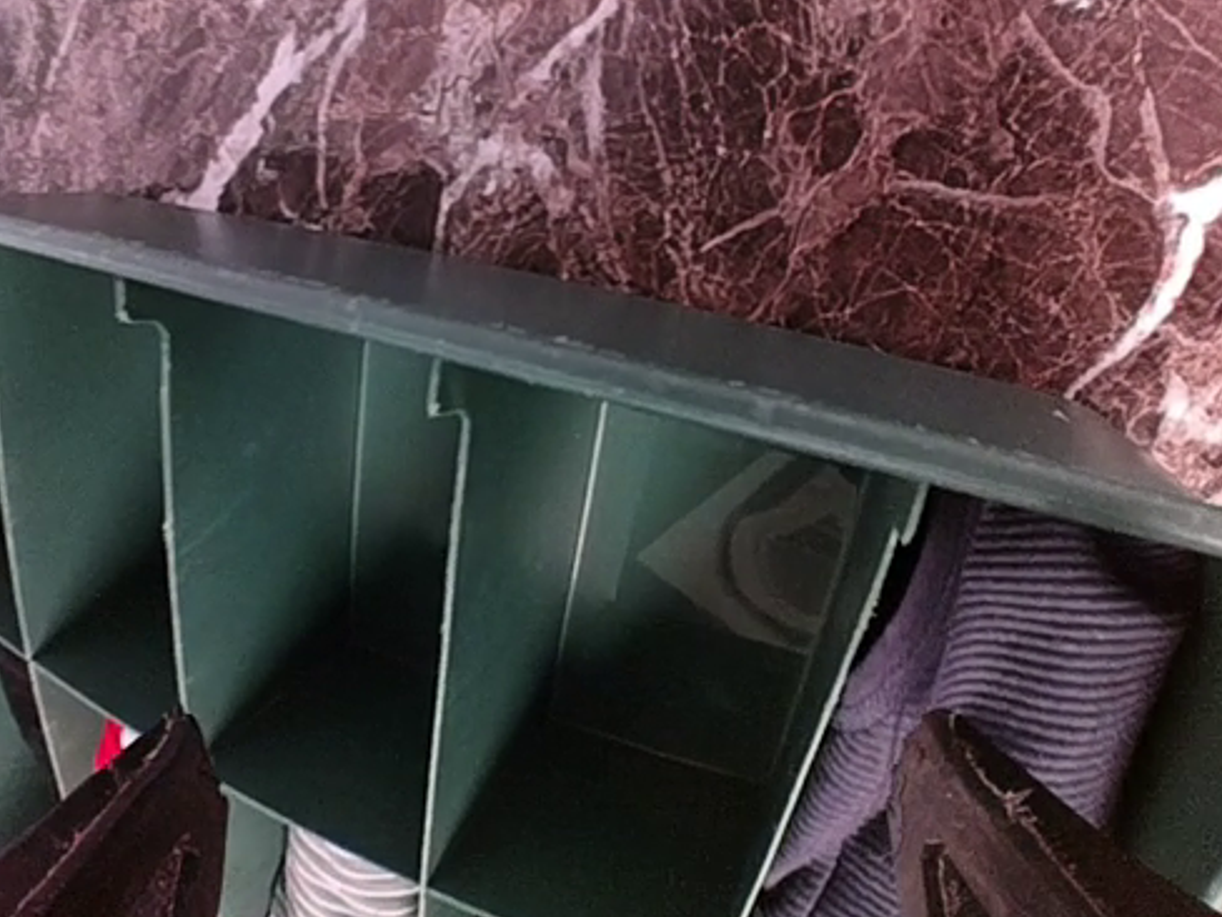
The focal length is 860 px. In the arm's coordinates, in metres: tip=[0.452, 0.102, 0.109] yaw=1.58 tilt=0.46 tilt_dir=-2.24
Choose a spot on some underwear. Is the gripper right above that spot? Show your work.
Underwear: pixel (1027, 677)
Where the gripper would land: (713, 547)
Gap right in the image ≈ 0.058 m
Gap up in the image ≈ 0.007 m (measured parallel to the ground, though from here the point appears below the landing spot)
Image right, in the arm's axes = (cos(yaw), sin(yaw)) = (cos(1.58), sin(1.58)) = (-0.009, 1.000)
Image up, in the arm's axes = (-sin(yaw), cos(yaw)) = (-1.000, -0.009)
Move = gap right × image right + gap up × image up = 0.058 × (-0.009, 1.000) + 0.007 × (-1.000, -0.009) = (-0.008, 0.058) m
New position = tip + move = (0.452, 0.102) + (-0.008, 0.058) = (0.444, 0.160) m
Length of the move = √((-0.008)² + 0.058²) = 0.059 m
Lined up (within 0.02 m)? 0.059 ≥ 0.02, so no
